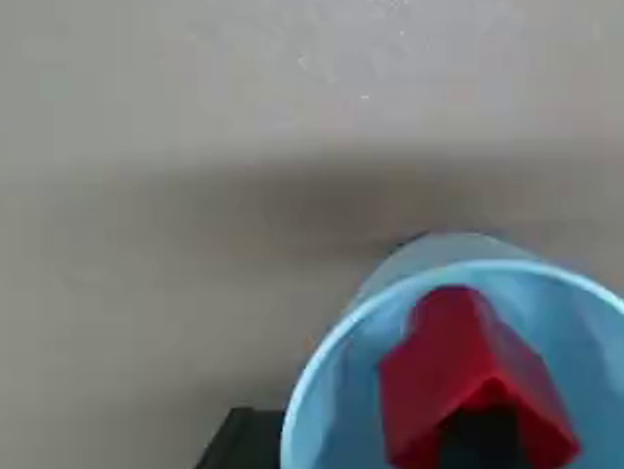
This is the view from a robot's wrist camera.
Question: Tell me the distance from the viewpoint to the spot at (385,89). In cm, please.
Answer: 20.4 cm or so.

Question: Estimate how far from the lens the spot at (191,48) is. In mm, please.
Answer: About 207 mm.

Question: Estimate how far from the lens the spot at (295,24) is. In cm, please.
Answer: 20.3 cm from the camera.

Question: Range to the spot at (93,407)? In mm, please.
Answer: 228 mm or so.

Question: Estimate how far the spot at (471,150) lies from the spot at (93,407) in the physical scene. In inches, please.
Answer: Roughly 5.1 in in a straight line.

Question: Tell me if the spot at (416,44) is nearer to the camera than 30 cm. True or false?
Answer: true

